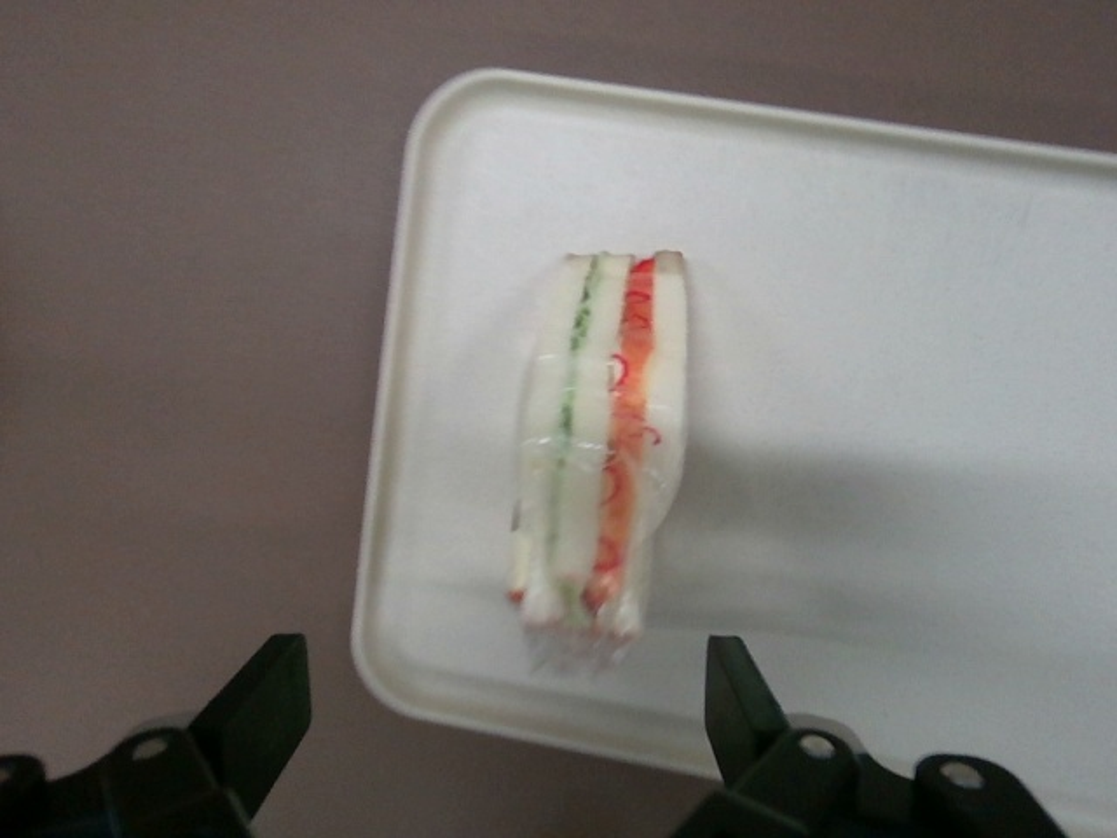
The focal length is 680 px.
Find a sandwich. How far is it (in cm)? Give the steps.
Pixel: (601, 446)
Endpoints: (516, 453), (683, 464)
Apparent span = sqrt((683 - 516)^2 + (464 - 453)^2) = 167 px
True span: about 5.4 cm
Depth = focal length * true span / apparent span = 680 * 5.4 / 167 = 22.0 cm
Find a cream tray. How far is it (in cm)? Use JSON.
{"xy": [906, 350], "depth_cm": 26.0}
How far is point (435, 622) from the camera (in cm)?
29.7
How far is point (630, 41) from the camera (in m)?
0.25
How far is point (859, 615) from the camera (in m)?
0.28
